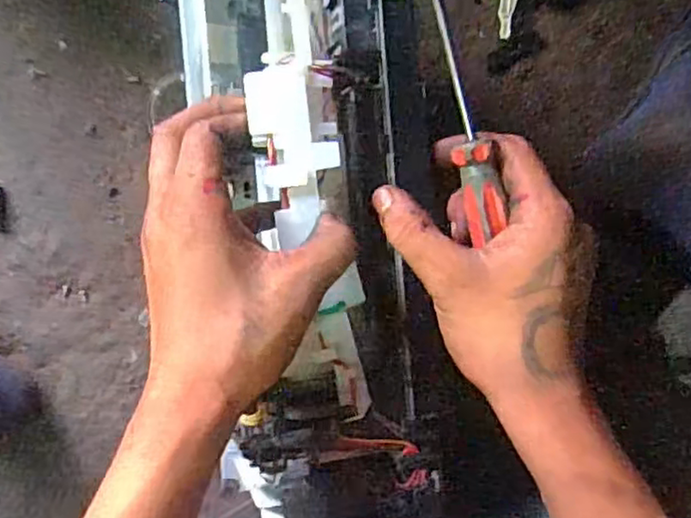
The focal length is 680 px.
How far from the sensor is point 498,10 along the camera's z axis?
2.197ft

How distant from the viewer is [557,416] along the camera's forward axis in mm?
293

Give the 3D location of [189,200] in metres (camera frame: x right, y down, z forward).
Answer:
(-0.065, -0.025, 0.287)

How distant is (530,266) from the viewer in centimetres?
29.7

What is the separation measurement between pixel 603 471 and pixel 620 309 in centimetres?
45.3

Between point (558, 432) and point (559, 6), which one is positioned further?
point (559, 6)

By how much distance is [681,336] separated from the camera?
655mm

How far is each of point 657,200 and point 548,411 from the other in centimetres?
44.1

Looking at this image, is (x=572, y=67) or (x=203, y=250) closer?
(x=203, y=250)

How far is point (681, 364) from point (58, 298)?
0.606m

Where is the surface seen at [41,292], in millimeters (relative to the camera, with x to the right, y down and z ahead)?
(-281, 31, 642)

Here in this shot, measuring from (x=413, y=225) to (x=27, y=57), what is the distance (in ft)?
1.585

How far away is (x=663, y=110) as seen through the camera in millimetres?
640

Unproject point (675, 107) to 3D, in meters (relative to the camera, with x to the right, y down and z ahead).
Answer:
(0.315, -0.144, 0.629)

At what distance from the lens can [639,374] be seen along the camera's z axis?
0.691 meters

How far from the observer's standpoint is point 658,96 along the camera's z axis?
643mm

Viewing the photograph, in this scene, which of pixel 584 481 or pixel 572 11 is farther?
pixel 572 11

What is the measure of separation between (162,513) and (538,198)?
0.209 m

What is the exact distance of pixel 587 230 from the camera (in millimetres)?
718

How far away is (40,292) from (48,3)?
268 mm

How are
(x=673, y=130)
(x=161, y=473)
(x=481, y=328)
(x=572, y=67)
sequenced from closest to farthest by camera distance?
(x=161, y=473) < (x=481, y=328) < (x=673, y=130) < (x=572, y=67)

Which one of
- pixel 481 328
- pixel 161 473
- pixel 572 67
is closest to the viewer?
pixel 161 473

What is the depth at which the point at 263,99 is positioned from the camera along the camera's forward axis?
1.012ft
